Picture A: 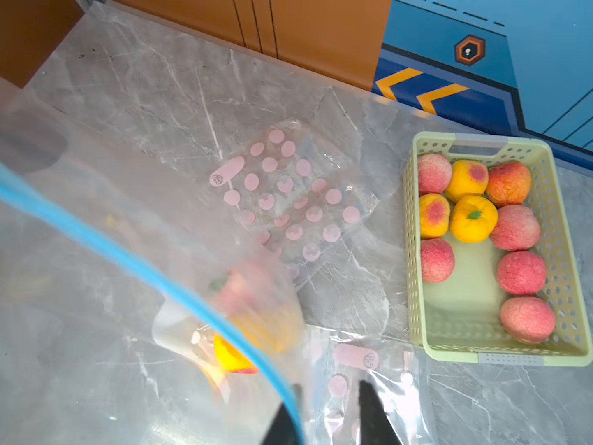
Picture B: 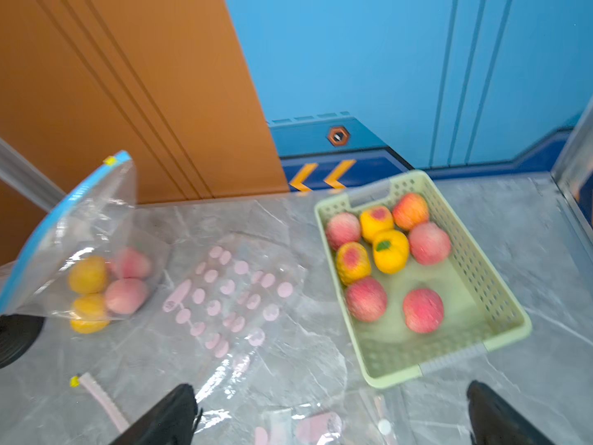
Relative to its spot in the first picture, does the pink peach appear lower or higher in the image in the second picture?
Lower.
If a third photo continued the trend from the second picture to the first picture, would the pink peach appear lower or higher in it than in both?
Higher.
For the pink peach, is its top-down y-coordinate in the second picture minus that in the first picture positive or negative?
Positive.
